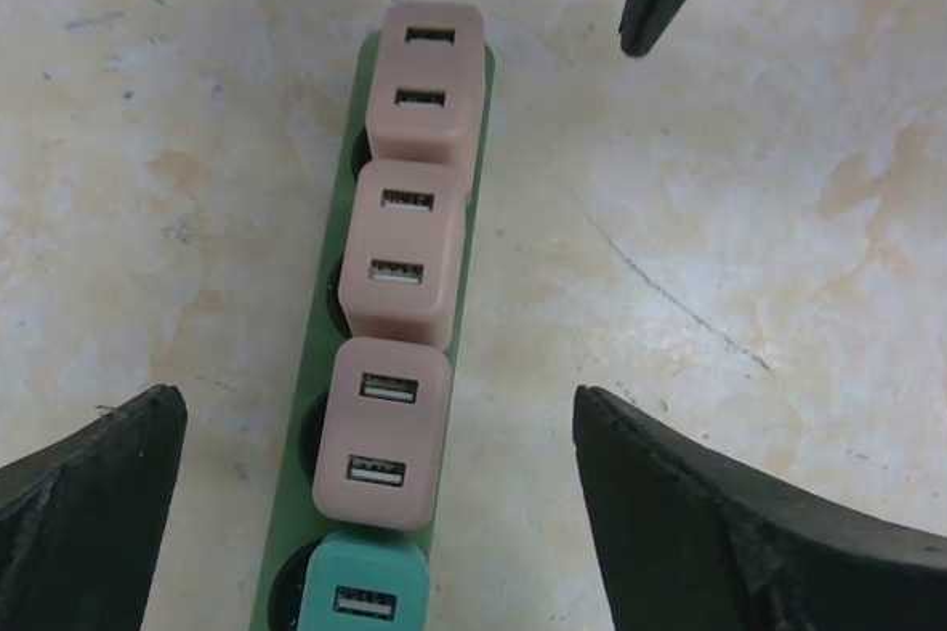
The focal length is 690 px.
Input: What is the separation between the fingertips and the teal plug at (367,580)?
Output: around 3.6 cm
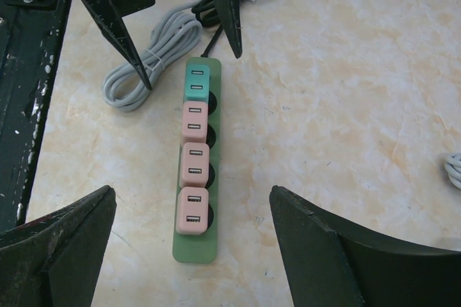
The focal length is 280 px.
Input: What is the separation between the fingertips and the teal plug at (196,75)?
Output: around 17.7 cm
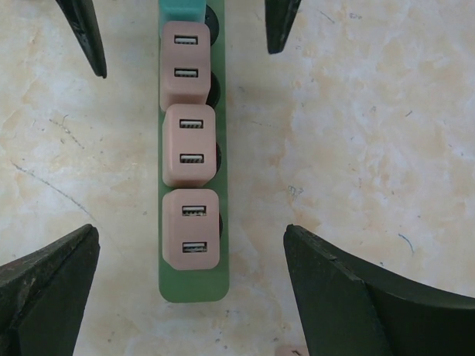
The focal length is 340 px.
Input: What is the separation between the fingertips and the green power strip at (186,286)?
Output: around 9.2 cm
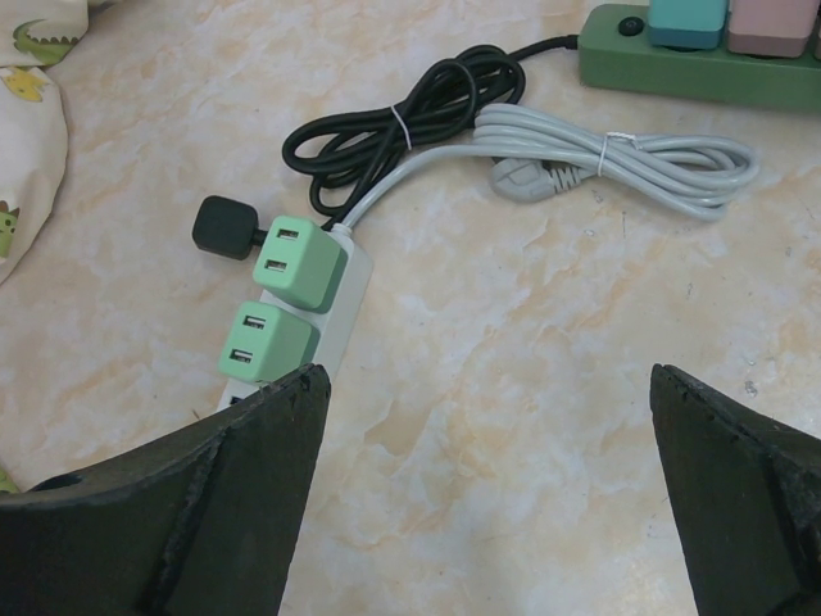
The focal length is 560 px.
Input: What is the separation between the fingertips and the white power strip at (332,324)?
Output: around 20.1 cm
